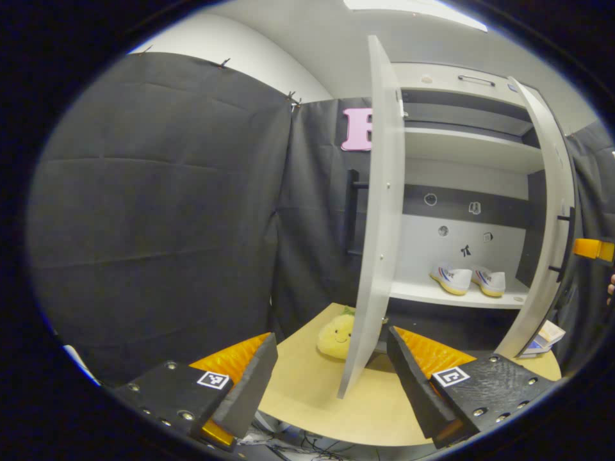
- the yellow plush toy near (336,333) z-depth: 24.8 in
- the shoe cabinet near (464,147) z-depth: 16.3 in
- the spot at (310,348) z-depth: 26.9 in
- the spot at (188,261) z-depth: 29.5 in
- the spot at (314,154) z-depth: 44.0 in
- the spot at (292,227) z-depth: 45.8 in
